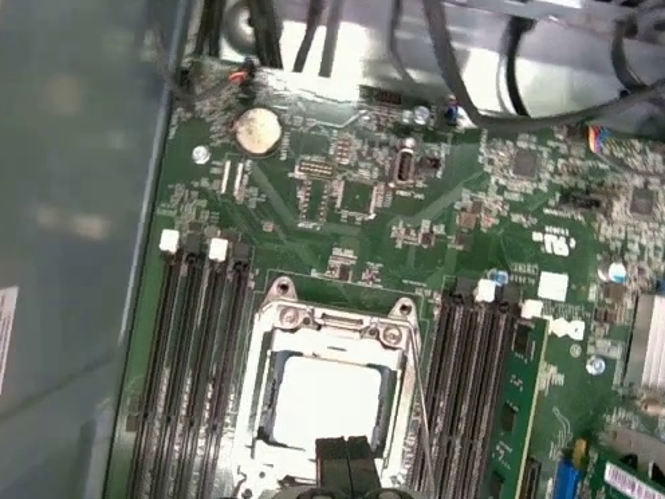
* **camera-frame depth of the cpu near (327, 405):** 23.1 centimeters.
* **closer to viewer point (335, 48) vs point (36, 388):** Point (36, 388).
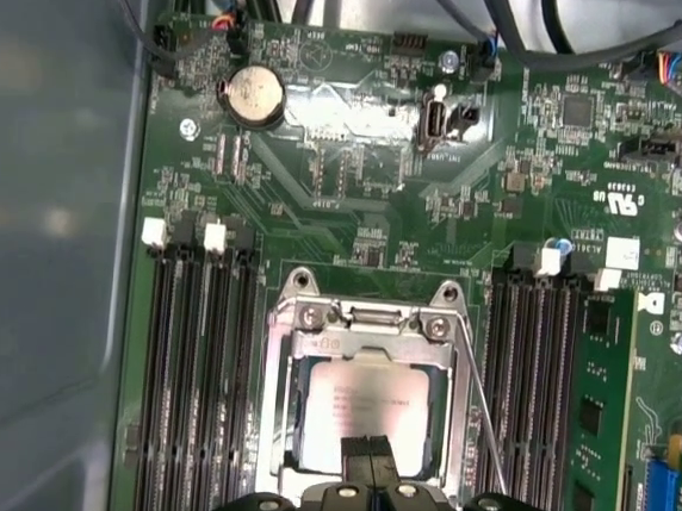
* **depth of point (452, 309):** 17.4 centimeters.
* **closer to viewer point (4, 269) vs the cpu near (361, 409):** Point (4, 269).
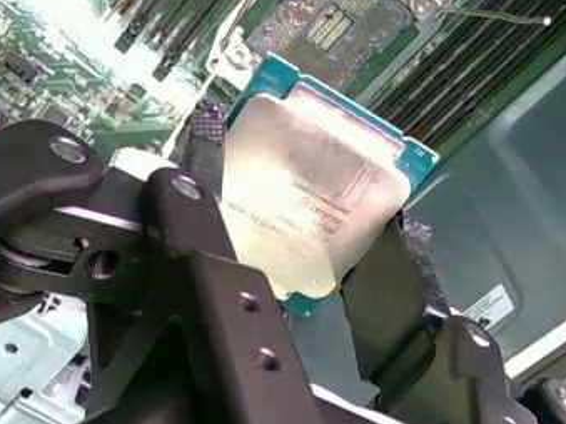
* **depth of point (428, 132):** 33.1 centimeters.
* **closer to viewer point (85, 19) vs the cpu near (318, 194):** The cpu near (318, 194).
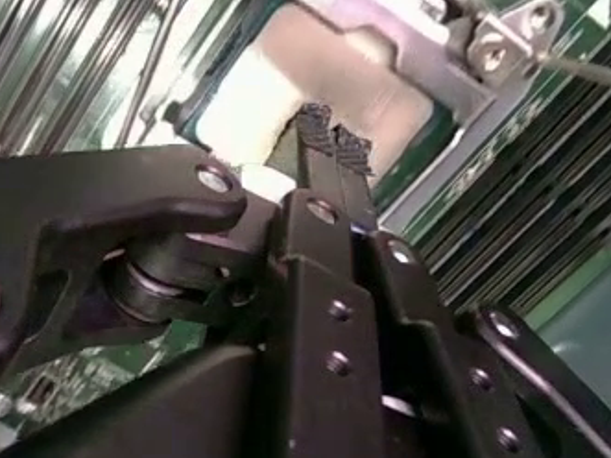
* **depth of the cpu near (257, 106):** 16.5 centimeters.
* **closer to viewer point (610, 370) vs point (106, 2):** Point (106, 2).
